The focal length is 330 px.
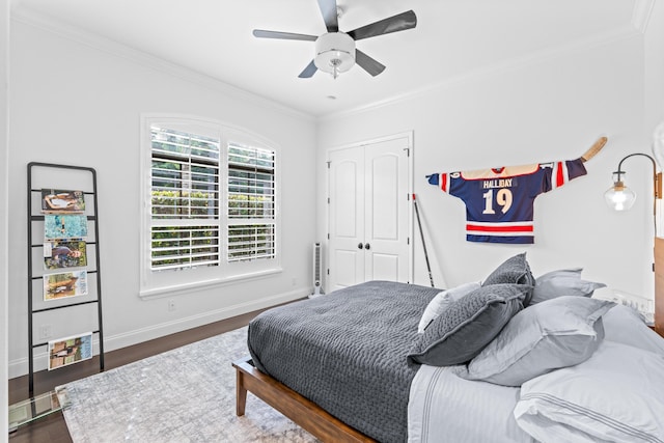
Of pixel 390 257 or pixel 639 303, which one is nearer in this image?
pixel 639 303

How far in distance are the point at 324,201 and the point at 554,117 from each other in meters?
2.98

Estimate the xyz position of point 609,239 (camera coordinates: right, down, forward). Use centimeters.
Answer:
(237, 15, 280)

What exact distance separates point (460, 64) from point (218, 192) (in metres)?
2.92

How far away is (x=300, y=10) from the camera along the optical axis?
8.07 ft

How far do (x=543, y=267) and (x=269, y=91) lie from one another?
3.56 m

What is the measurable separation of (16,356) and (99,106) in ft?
6.98

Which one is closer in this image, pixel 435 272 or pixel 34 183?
pixel 34 183

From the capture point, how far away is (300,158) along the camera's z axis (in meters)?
4.81

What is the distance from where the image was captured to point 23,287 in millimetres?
2523

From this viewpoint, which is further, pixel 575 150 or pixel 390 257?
pixel 390 257

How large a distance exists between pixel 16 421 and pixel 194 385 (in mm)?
994

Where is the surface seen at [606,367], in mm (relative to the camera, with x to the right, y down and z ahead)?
(890, 474, 1063)

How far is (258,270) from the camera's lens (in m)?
4.32

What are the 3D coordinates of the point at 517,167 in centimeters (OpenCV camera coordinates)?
(181, -53, 321)

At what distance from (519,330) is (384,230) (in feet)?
10.0

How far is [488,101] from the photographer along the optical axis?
343 cm

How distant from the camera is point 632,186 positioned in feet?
8.80

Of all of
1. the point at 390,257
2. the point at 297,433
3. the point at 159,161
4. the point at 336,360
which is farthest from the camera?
the point at 390,257

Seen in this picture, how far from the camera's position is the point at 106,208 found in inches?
117

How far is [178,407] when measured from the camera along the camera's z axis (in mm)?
2141

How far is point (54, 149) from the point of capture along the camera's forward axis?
2680mm

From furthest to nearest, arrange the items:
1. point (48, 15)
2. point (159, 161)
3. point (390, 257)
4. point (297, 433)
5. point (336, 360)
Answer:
point (390, 257)
point (159, 161)
point (48, 15)
point (297, 433)
point (336, 360)
